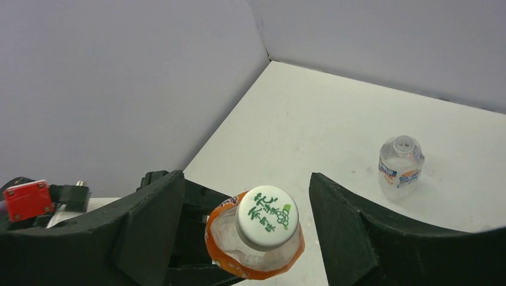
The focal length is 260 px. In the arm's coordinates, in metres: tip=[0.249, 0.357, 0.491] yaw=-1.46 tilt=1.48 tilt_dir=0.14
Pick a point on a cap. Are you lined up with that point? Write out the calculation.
Cap: at (267, 216)
Spot straight below the gripper: (332, 277)
Error right in the picture ~ 0.015 m (as if seen from straight overhead; perspective puts the point's pixel left of the landing spot)
Error up in the picture ~ -0.029 m (as if seen from straight overhead; perspective puts the point's pixel above the landing spot)
Picture right, in the arm's axes = (cos(yaw), sin(yaw)) = (cos(-1.46), sin(-1.46)) = (0.111, -0.994)
Picture up, in the arm's axes = (-sin(yaw), cos(yaw)) = (0.994, 0.111)
Move = error right * picture right + error up * picture up = 0.015 * (0.111, -0.994) + (-0.029) * (0.994, 0.111) = (-0.027, -0.018) m
Target = tip + move = (0.249, 0.357) + (-0.027, -0.018) = (0.222, 0.339) m
Distance to move = sqrt((-0.027)**2 + (-0.018)**2) = 0.032 m
Lined up (within 0.02 m)? 0.032 >= 0.02, so no
